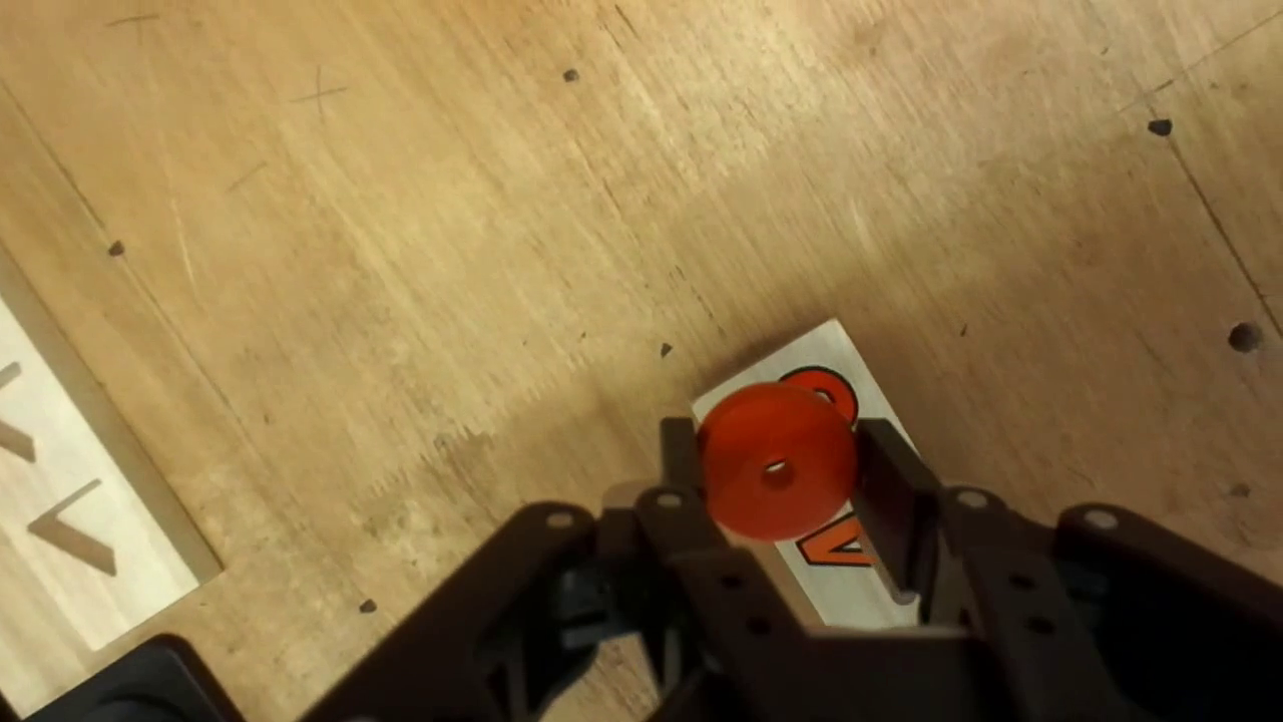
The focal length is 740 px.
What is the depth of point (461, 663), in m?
0.088
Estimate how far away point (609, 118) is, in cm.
23.5
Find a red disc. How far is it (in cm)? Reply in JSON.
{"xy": [777, 439], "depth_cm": 16.0}
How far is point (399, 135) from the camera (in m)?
0.242
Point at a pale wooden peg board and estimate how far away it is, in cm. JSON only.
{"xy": [848, 595], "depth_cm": 24.8}
